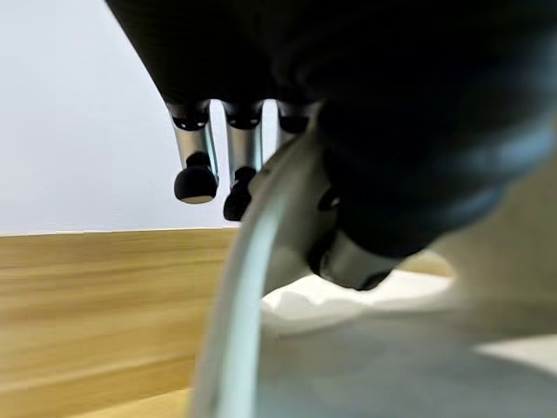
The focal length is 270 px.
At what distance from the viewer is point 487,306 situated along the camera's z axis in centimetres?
15.8

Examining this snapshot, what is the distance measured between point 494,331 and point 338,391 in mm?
91

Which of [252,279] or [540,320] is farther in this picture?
[540,320]

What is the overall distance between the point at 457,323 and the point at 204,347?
0.473ft

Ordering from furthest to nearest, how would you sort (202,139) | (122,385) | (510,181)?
1. (202,139)
2. (122,385)
3. (510,181)

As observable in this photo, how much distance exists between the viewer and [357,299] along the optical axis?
233mm

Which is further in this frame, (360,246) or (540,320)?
(540,320)

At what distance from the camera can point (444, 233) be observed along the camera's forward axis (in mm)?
72

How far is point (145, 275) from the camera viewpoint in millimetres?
86

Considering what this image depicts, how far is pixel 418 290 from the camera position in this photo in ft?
0.601

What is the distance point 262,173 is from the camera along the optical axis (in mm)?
92

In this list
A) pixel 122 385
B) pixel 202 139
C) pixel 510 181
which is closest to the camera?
pixel 510 181

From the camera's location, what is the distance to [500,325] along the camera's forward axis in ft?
0.482

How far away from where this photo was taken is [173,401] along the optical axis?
82mm

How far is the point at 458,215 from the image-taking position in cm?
6.6

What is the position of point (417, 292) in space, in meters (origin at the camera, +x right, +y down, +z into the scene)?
(0.090, 0.045, 0.184)

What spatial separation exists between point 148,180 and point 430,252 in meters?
0.441

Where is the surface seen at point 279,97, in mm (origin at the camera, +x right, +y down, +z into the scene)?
(-1, -36, 74)

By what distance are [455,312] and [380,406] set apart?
0.070 meters

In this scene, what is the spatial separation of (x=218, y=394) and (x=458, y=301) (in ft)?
0.524

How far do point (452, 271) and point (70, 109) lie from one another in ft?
1.659

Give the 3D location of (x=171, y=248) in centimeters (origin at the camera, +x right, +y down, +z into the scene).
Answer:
(-3.8, 0.7, 9.0)
